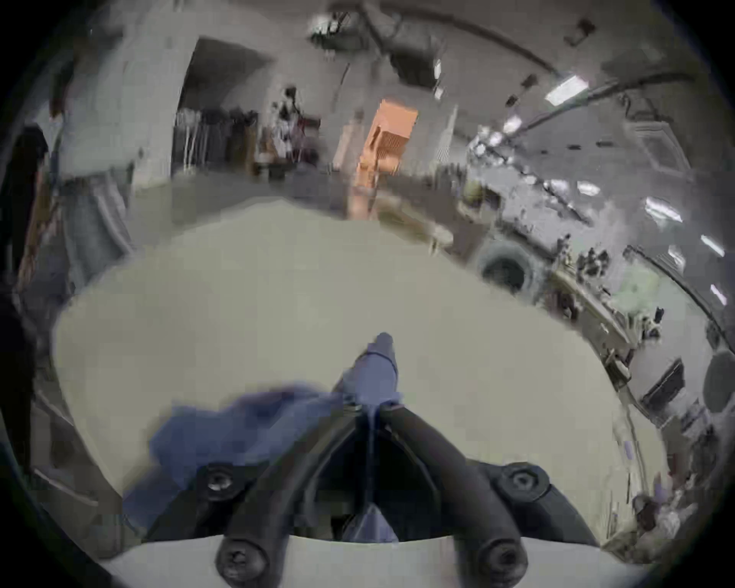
Prompt: Can you tell if pixel 319,119 is closer to the camera than pixel 338,243? Return JSON.
Response: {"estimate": false}

Prompt: Of pixel 227,156 and pixel 286,299, is the latter farther from the camera? Return JSON.
Response: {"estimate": false}

Prompt: How far into the scene is pixel 497,239, counting from the camera, in feet? Return JSON.
Response: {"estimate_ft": 4.3}

Prompt: I want to know how far pixel 339,129 is from the camera. (Unit: feet) Return JSON.
Response: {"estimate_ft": 15.4}

Prompt: Depth to pixel 297,151, please. (Unit: feet) Return JSON.
Response: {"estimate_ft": 14.2}

